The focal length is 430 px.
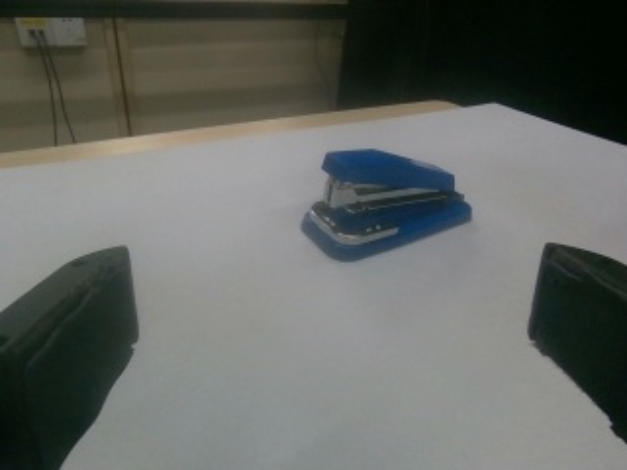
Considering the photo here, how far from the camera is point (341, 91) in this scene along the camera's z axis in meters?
1.521

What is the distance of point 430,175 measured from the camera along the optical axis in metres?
0.312

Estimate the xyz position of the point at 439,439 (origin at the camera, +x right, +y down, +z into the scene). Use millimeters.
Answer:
(53, 87, 182)

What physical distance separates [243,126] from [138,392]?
1.396 feet

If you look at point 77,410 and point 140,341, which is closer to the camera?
point 77,410

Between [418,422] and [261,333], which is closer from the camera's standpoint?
[418,422]

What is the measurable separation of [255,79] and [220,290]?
5.049ft

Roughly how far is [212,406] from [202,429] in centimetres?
1.1

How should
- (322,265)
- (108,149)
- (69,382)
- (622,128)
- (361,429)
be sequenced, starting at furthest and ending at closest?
(622,128)
(108,149)
(322,265)
(361,429)
(69,382)

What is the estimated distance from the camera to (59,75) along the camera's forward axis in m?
1.238

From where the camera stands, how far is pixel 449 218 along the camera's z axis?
0.328 m

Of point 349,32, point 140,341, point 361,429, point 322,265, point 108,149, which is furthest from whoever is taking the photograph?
point 349,32

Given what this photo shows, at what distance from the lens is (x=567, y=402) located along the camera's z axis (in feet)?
0.670

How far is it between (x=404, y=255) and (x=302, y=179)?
12.9cm

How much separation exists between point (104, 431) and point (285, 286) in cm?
12.1

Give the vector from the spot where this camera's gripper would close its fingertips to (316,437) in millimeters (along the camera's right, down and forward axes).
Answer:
(-2, 77, 63)

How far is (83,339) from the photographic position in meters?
0.067

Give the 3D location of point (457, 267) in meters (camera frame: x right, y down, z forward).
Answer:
(0.095, 0.022, 0.289)

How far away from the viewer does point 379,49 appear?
1303 mm

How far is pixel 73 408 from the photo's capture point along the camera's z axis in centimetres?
6.5

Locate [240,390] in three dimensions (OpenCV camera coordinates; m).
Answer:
(-0.034, 0.071, 0.192)

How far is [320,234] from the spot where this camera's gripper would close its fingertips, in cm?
17.8

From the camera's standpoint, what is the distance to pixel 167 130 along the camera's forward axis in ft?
5.028

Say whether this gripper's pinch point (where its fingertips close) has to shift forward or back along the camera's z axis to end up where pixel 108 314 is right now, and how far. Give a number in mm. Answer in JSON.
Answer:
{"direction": "back", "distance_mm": 39}

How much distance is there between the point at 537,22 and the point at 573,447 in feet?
2.969

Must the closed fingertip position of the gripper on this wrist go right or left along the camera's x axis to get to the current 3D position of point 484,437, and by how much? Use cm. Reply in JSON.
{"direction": "right", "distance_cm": 7.0}

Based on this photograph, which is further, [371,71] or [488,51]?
[371,71]
